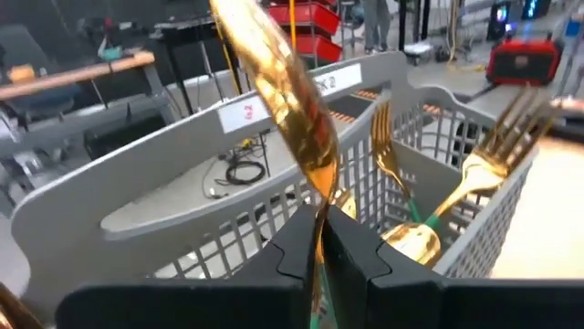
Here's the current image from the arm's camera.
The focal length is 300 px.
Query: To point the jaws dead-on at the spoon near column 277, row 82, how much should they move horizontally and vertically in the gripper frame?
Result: 14 millimeters to the left, 50 millimeters up
